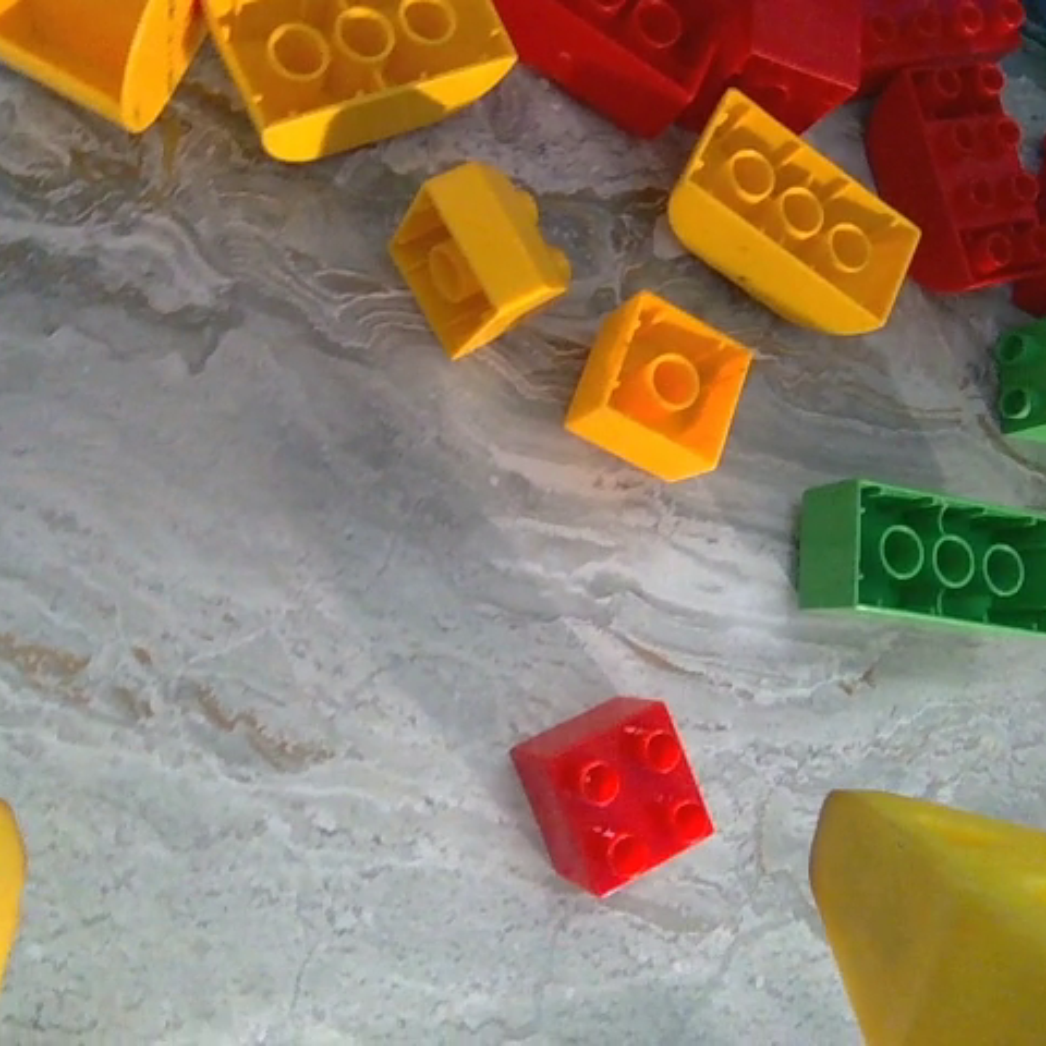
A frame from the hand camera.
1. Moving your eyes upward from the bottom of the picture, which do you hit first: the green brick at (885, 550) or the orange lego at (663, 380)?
the green brick
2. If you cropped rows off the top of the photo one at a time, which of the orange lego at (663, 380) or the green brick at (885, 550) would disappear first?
the orange lego
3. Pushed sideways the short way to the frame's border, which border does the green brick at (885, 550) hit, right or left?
right
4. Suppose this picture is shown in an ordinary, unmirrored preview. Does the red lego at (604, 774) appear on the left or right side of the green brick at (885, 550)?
left
